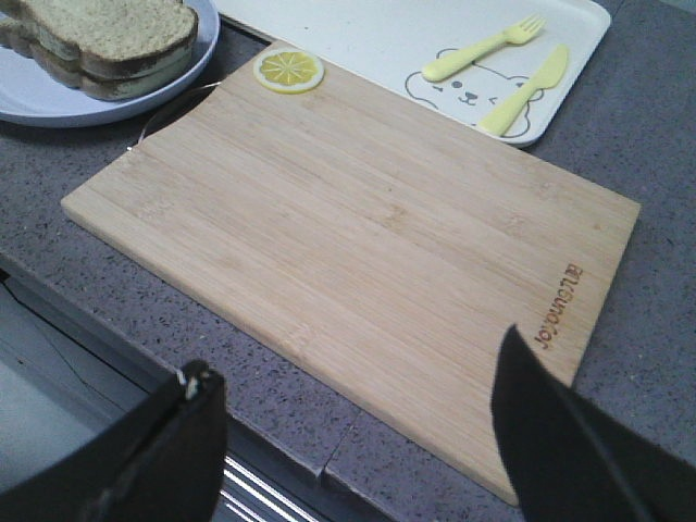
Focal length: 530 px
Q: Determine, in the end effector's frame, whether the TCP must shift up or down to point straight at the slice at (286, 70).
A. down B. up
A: B
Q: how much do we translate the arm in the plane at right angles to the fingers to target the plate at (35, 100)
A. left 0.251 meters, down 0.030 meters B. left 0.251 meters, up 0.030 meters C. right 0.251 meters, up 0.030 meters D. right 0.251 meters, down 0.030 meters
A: B
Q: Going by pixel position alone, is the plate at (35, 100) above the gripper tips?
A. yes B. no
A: A
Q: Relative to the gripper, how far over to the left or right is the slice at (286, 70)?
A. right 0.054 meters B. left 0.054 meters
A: B
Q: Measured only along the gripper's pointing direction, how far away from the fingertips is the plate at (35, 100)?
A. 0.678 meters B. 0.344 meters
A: B
